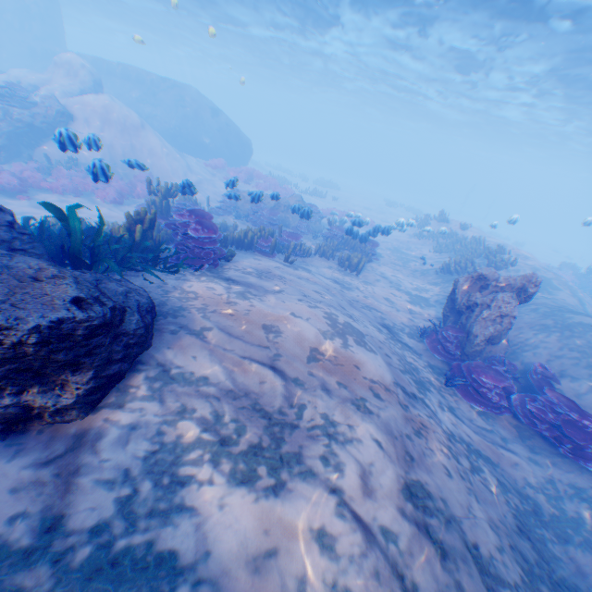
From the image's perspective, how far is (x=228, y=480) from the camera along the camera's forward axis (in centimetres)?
278

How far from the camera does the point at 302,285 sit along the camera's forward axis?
8164mm

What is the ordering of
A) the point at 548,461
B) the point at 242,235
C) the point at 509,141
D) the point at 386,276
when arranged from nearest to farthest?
1. the point at 548,461
2. the point at 242,235
3. the point at 386,276
4. the point at 509,141

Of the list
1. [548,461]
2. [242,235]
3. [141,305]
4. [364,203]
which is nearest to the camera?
[141,305]

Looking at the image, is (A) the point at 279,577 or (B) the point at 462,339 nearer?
(A) the point at 279,577

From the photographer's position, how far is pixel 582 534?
188 inches

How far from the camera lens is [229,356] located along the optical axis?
4195 millimetres

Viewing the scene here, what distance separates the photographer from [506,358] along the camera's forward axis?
8.56m

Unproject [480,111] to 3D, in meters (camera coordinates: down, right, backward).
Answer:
(-21.51, 21.51, -34.50)

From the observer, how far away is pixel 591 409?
6.94 metres

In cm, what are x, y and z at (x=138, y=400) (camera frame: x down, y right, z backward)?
(117, -175, -329)

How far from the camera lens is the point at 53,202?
12234 mm

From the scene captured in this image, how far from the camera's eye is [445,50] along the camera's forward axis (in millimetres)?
21250

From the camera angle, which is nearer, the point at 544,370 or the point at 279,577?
the point at 279,577

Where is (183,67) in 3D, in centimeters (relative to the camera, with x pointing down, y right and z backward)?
(-5161, -2544, -6700)

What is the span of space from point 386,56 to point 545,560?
32.9 metres

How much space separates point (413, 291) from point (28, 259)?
42.1ft

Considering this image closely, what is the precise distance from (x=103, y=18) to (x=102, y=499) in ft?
201

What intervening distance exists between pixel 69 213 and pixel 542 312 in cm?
1296

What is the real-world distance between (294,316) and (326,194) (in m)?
30.6

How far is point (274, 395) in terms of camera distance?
376cm

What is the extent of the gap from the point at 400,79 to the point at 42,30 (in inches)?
1381
